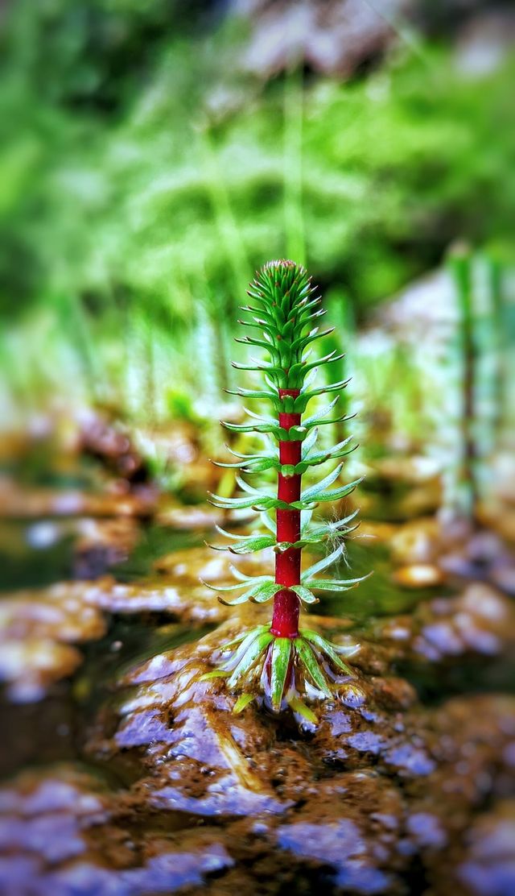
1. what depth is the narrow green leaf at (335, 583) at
29.1 cm
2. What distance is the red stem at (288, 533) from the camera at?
29.5 cm
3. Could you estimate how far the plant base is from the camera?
30.3 cm
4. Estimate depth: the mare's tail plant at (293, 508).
29.3 cm
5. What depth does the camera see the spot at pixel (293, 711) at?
31.9 cm
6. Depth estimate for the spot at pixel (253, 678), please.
31.9 cm
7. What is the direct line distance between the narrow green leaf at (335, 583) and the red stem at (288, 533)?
2.3 cm
